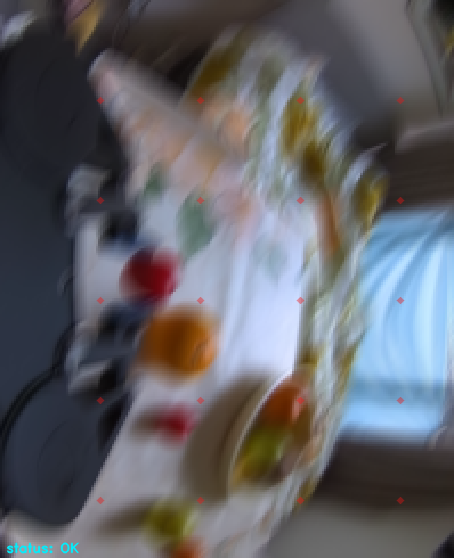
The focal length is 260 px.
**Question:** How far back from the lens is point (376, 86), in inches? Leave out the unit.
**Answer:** 31.8

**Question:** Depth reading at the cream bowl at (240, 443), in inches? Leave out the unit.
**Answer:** 9.1

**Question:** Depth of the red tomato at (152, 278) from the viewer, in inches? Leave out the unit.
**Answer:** 5.2

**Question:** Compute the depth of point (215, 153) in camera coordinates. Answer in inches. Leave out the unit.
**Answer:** 10.3

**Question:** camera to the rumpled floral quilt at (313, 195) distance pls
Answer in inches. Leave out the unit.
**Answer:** 34.0

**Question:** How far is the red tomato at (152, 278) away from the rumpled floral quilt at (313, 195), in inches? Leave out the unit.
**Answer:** 35.1

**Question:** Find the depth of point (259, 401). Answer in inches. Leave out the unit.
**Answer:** 10.1

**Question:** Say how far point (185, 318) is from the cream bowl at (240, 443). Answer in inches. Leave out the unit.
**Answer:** 6.1

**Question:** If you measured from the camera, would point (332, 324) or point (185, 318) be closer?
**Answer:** point (185, 318)

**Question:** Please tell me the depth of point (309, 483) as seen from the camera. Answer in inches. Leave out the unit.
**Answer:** 31.8

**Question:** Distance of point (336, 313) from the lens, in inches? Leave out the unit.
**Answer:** 34.1

